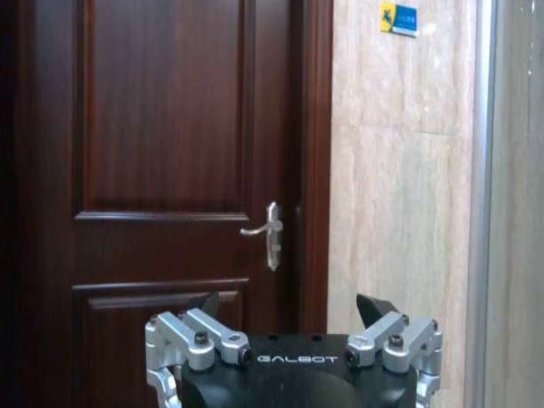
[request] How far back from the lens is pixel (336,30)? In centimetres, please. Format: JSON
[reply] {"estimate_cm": 80.3}
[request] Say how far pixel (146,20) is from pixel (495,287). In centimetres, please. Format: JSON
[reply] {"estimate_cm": 112.3}
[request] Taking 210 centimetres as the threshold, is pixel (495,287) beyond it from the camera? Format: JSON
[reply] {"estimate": false}
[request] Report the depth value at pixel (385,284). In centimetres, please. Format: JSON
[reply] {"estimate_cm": 82.6}
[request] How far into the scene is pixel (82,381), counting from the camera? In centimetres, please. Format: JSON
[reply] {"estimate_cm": 73.1}
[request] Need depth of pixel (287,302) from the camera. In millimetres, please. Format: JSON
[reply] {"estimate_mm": 837}
